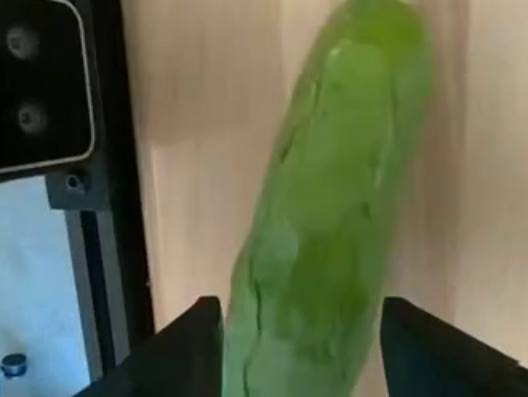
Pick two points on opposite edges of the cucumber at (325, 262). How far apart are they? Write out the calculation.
Real size ≈ 3.2 cm
Opposite edges: (243, 244), (384, 275)
Size in the image = √((384 - 243)² + (275 - 244)²) = 144 px
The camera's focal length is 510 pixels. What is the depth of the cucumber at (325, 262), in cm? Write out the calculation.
Distance = focal length × real size / size in the image = 510 × 3.2 / 144 = 11.3 cm
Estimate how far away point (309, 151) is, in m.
0.10
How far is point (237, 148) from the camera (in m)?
0.14
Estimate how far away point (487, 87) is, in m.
0.12
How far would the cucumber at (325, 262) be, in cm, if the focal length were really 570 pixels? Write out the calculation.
Distance = focal length × real size / size in the image = 570 × 3.2 / 144 = 12.7 cm
